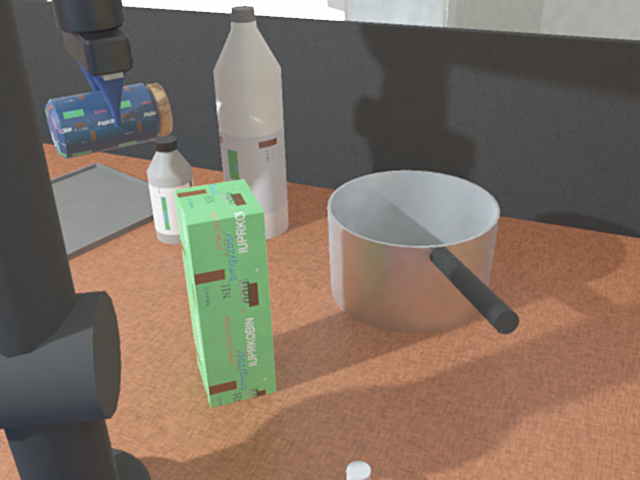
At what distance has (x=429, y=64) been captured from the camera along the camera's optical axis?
42.76 inches

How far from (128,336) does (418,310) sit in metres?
0.332

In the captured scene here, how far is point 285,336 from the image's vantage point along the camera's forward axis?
2.566 feet

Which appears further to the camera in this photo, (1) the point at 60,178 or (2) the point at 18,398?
(1) the point at 60,178

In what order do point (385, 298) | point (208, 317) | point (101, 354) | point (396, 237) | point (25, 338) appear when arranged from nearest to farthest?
point (25, 338)
point (101, 354)
point (208, 317)
point (385, 298)
point (396, 237)

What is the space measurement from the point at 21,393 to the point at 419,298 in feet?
1.440

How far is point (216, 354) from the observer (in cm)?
65.4

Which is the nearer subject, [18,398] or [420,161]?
[18,398]

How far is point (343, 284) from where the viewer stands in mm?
803

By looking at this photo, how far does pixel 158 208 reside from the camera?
0.951 meters

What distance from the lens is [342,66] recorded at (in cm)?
114.5

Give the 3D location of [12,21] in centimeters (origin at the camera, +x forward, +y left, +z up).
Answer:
(37.7, 16.9, 12.0)

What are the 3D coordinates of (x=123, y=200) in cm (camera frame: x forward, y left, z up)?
(109.3, 31.2, 6.3)

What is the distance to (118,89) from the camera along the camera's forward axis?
741mm

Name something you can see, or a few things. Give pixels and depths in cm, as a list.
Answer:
- bottle [163,184]: 92.8 cm
- box [228,289]: 62.5 cm

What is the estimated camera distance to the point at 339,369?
0.730m

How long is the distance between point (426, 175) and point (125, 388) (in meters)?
0.452

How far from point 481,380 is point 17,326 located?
18.25 inches
